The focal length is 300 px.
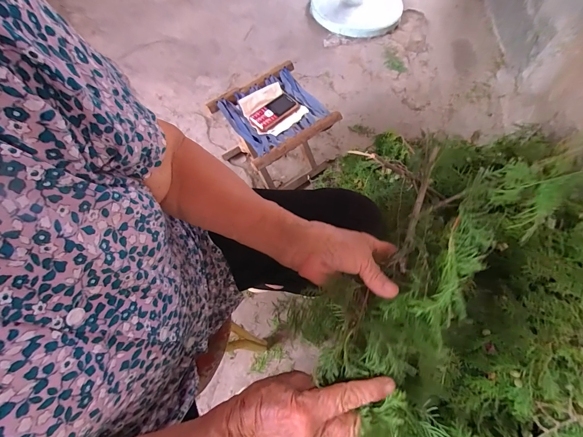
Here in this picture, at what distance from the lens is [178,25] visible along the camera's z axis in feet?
3.85

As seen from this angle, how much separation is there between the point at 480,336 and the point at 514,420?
146mm

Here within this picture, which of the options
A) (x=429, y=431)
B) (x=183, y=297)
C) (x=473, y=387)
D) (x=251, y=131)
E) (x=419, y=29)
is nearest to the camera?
(x=429, y=431)

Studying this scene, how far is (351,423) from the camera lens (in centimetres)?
24.8

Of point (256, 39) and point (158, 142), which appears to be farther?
point (256, 39)

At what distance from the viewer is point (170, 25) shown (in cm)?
117.2

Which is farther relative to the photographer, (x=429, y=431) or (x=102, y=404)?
(x=429, y=431)

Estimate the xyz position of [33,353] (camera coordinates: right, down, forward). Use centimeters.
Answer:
(-16.8, 8.8, 19.2)

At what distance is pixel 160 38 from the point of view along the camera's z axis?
1131 millimetres

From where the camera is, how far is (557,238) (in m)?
0.50

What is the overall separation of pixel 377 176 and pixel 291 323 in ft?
1.47

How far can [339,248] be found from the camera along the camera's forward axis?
294 mm

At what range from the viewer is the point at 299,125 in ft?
2.35

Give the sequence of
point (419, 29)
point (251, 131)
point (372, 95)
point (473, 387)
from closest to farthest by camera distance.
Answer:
point (473, 387) < point (251, 131) < point (372, 95) < point (419, 29)

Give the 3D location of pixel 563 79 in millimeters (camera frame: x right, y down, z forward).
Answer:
(800, -411, 871)

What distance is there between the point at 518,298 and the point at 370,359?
0.37m

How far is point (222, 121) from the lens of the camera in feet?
3.27

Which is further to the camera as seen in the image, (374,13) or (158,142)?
(374,13)

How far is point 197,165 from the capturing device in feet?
1.04

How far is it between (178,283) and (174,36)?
3.819 feet

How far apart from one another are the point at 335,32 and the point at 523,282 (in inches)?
42.99

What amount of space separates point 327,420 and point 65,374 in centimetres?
20.0

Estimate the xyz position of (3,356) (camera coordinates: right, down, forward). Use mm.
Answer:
(-175, 84, 180)
